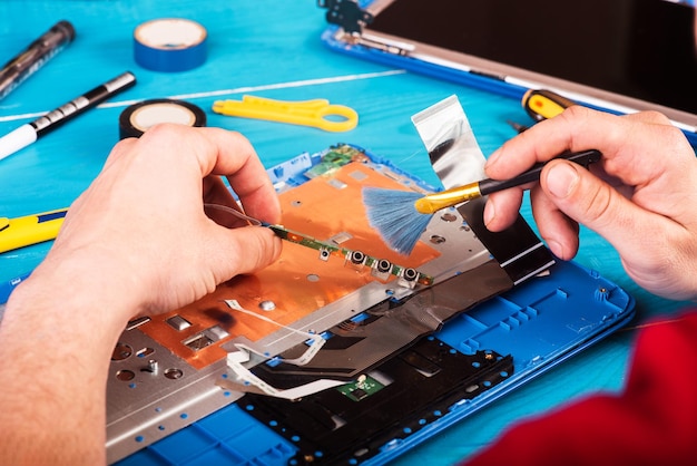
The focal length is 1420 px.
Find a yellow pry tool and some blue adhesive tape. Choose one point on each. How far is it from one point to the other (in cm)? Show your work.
Yellow pry tool: pixel (292, 112), depth ≈ 114.3 cm
Blue adhesive tape: pixel (169, 45), depth ≈ 120.9 cm
Offset across the image ≈ 12.3 cm
Depth offset = 120.9 - 114.3 = 6.6 cm
Total distance = sqrt(offset across the image^2 + depth offset^2) = sqrt(12.3^2 + 6.6^2) = 14.0 cm
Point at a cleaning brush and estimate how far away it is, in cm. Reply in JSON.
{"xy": [421, 207], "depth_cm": 93.0}
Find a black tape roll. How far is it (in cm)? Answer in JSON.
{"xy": [158, 115], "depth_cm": 108.8}
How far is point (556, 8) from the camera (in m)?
1.257
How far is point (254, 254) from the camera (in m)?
0.907
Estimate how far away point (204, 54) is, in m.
1.206
